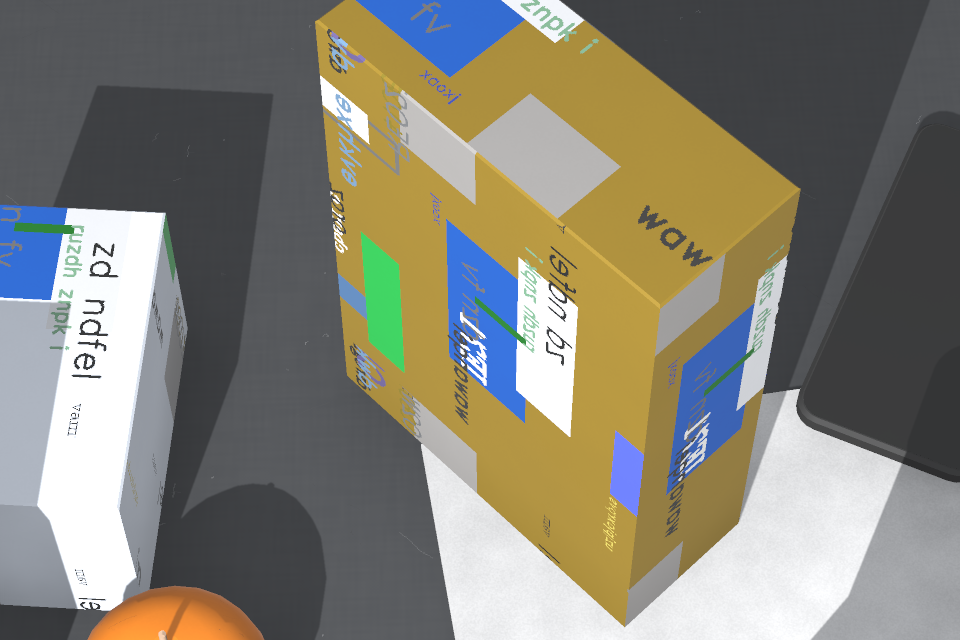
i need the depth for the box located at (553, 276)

75.1cm.

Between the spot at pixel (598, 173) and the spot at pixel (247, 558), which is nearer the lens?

The spot at pixel (598, 173).

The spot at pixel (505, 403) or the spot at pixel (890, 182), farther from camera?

The spot at pixel (890, 182).

